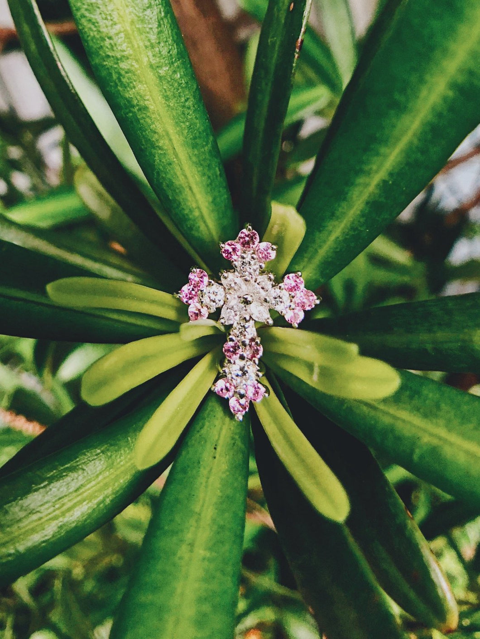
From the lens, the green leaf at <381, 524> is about 107 millimetres away.
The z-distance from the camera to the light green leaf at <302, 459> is 100 millimetres.
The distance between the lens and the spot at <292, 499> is 115 millimetres.
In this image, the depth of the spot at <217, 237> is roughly 113 millimetres.
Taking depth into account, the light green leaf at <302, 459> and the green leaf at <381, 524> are 22 millimetres apart.
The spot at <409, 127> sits 94 millimetres from the camera.
